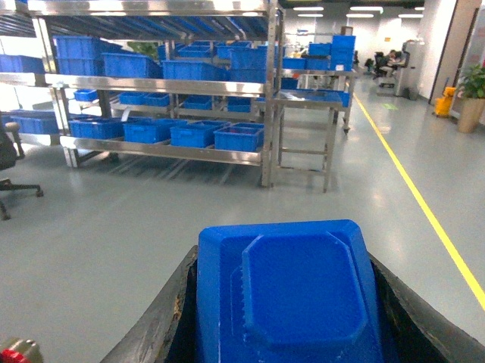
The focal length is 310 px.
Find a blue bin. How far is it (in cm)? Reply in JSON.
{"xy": [286, 294], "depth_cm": 6.8}
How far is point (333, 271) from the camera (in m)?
0.072
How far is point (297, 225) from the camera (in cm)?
7.8
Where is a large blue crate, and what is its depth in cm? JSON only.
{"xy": [129, 66], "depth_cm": 227.7}
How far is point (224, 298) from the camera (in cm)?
6.8
